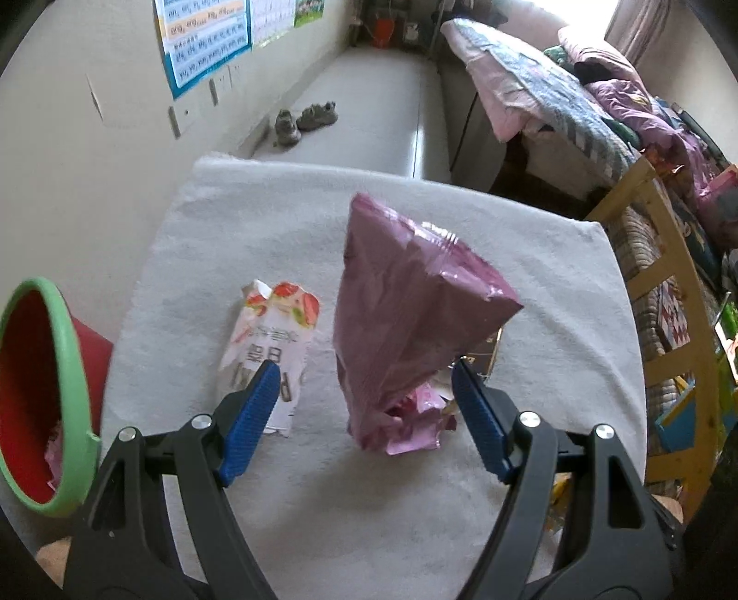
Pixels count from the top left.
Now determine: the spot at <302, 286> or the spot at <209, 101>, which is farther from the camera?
spot at <209, 101>

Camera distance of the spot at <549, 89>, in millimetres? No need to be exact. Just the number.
445

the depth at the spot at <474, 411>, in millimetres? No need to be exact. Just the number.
86

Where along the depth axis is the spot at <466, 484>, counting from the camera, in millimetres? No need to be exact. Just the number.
151

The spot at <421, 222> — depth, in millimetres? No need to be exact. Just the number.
239

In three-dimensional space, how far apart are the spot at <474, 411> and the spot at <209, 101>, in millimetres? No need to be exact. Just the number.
840

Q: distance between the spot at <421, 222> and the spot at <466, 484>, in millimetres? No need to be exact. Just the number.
211

